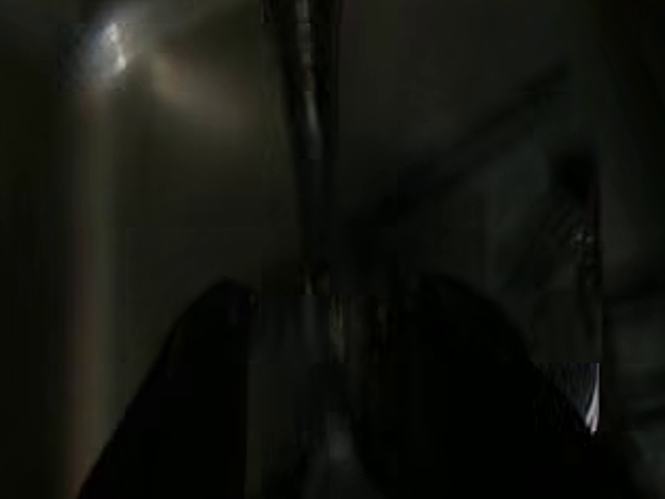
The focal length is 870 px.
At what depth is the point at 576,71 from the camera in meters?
0.36

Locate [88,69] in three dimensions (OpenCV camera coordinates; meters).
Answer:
(-0.136, -0.100, 0.466)

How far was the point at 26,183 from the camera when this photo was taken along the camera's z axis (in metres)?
0.43

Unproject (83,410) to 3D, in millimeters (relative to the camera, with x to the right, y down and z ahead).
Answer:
(-123, 80, 424)

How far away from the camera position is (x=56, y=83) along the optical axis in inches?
18.00

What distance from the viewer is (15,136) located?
0.43 metres

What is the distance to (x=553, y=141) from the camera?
0.34 m

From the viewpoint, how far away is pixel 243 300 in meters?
0.11

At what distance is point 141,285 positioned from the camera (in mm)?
434

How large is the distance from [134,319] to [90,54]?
0.501 feet

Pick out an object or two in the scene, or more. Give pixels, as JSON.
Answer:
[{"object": "slim metal utensil", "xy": [300, 45]}]

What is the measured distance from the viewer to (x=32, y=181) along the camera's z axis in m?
0.43
